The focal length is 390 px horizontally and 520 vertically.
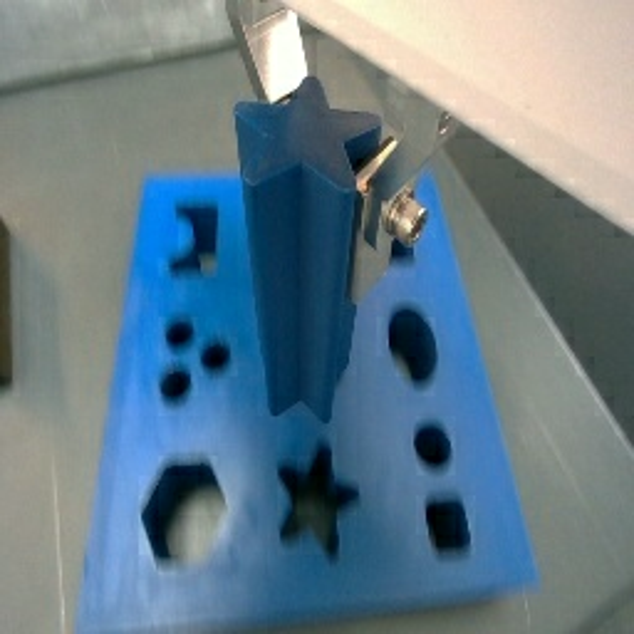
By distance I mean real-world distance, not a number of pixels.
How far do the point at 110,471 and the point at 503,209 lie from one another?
0.349m

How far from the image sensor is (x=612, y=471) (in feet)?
0.901

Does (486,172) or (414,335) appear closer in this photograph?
(414,335)

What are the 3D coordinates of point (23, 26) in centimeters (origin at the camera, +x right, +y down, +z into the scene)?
(-29.2, -22.3, 39.1)

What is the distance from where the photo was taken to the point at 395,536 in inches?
7.92

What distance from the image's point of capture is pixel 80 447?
10.14 inches

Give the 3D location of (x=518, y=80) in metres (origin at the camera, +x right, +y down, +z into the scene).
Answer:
(0.034, -0.029, 0.062)

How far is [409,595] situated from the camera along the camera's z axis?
0.625 ft

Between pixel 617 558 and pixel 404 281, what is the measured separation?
0.194 m

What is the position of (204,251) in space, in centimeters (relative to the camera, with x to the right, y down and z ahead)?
(-8.7, -4.1, 31.9)

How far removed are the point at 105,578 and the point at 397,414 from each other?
165 millimetres

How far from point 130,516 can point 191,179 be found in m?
0.184

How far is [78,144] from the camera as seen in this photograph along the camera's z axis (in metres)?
0.373

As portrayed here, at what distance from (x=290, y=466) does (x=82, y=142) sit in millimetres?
327

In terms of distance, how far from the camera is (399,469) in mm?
216

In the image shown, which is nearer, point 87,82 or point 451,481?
point 451,481

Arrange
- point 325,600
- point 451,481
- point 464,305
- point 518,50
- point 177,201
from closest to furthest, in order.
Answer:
point 518,50 → point 325,600 → point 451,481 → point 464,305 → point 177,201

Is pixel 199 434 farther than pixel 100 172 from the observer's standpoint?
No

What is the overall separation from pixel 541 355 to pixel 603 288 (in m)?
0.056

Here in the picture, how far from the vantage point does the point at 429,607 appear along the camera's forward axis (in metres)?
0.231

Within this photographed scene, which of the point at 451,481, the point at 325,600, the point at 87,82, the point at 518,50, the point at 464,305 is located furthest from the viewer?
the point at 87,82

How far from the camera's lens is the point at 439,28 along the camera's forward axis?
0.068 meters

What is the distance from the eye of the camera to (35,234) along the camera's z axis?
12.85 inches
